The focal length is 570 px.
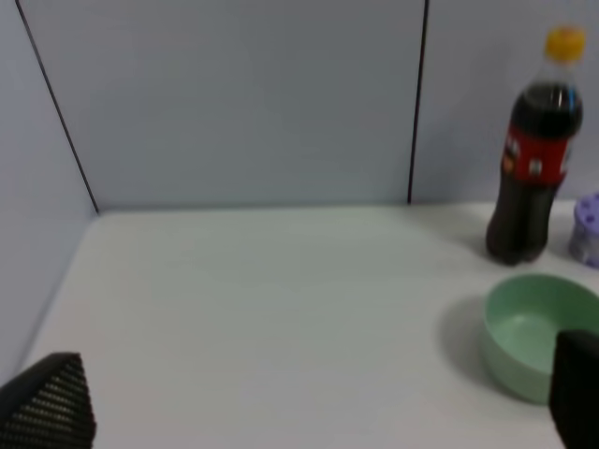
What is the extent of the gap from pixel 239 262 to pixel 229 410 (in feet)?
0.606

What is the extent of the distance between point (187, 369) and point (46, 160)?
0.280 meters

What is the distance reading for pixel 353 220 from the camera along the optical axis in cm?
68.1

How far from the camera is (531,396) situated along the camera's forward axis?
476 millimetres

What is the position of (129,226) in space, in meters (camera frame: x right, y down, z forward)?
(-0.202, 0.007, 0.684)

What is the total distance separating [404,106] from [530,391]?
0.320m

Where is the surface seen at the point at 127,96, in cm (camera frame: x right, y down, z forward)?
(-18.9, -13.8, 63.5)

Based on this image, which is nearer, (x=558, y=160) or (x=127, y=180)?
(x=558, y=160)

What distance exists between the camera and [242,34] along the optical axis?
0.581 m

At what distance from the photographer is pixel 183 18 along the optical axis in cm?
57.2

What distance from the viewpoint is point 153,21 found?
1.889ft

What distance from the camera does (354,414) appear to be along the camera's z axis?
481mm

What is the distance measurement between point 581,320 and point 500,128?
23.1 centimetres

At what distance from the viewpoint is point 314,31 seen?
0.575 m

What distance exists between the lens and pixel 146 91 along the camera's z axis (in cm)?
62.9

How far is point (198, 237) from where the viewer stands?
0.668 m

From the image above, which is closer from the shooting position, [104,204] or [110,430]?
[110,430]

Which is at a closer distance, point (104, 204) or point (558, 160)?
point (558, 160)

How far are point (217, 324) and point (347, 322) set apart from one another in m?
0.128

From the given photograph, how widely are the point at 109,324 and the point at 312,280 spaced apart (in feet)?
0.684

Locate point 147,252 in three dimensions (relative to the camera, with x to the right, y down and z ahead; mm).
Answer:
(-172, 35, 650)
